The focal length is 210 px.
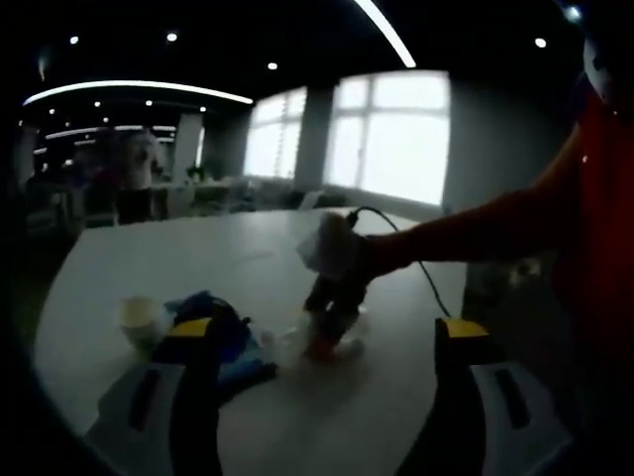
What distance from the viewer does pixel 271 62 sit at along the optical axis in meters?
2.12

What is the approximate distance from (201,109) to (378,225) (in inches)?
218.07

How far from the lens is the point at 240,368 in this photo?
0.702 feet

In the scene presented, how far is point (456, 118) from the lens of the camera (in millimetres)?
1838

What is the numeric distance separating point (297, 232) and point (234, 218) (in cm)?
37.9

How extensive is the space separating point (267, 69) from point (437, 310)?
4.37 metres

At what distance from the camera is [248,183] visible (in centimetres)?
281.5

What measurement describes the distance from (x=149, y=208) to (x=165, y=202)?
0.49 m

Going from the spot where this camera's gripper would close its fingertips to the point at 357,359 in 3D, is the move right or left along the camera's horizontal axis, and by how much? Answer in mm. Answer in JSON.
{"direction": "right", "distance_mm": 52}

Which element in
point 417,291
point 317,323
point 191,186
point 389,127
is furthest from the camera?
point 191,186

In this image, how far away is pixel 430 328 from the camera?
14.22 inches

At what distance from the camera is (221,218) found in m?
1.03

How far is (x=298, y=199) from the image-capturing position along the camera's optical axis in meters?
2.73

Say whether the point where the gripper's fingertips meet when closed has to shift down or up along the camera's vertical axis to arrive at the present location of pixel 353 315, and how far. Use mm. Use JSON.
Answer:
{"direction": "down", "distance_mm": 62}

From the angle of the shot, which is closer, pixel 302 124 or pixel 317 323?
pixel 317 323

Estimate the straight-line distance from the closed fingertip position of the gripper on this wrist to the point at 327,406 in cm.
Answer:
17.5

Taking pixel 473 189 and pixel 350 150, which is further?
pixel 350 150

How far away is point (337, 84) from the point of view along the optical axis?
275.0 cm

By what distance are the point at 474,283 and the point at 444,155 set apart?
149.3cm

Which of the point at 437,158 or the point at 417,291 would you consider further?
the point at 437,158

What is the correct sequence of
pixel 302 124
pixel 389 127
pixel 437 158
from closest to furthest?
pixel 437 158, pixel 389 127, pixel 302 124

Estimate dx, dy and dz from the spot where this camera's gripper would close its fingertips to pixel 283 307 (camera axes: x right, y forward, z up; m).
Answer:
(-0.080, 0.270, -0.099)

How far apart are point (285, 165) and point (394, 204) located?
6.941 feet

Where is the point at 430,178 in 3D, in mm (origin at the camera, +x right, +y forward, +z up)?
(1222, 2180, 623)

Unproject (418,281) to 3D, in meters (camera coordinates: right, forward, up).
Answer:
(0.284, 0.587, -0.148)

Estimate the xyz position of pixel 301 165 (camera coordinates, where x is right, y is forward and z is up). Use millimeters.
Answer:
(-394, 3358, 1119)

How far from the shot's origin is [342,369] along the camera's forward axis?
258 millimetres
